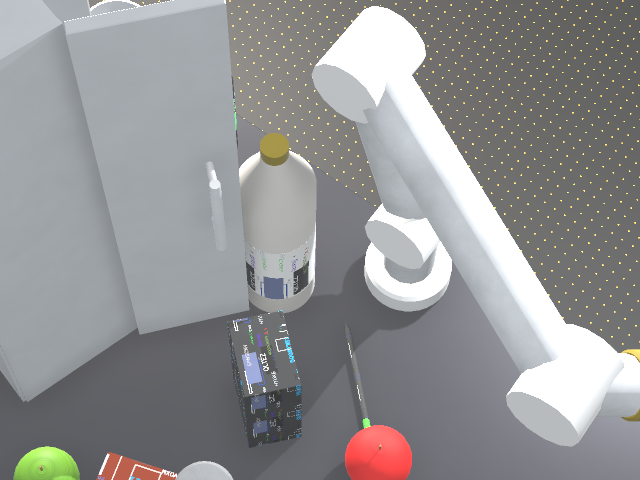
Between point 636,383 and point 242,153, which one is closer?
point 636,383

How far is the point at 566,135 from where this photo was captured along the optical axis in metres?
2.607

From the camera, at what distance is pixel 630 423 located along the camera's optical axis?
1624mm

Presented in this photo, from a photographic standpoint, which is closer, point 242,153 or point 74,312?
point 74,312

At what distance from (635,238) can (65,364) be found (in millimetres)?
1243

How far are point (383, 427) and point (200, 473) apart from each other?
22.0 centimetres

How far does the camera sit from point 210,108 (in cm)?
128.9

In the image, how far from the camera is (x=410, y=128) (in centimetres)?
135.6

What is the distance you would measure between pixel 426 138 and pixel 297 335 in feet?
1.323

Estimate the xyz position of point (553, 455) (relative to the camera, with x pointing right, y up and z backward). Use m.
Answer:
(0.268, -0.247, -1.605)

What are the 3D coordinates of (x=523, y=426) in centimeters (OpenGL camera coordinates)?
(23.6, -21.6, -162.1)

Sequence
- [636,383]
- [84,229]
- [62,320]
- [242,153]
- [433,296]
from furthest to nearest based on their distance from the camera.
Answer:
[242,153] > [433,296] > [62,320] > [84,229] > [636,383]

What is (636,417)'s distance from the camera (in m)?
1.350

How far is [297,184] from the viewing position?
4.818 ft

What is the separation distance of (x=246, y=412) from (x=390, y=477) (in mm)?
175

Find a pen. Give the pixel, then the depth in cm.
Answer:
[356, 376], 164.0 cm

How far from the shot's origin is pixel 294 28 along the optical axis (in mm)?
2716

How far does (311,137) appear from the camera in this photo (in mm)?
2599

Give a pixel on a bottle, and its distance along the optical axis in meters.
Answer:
(278, 226), 1.493 meters
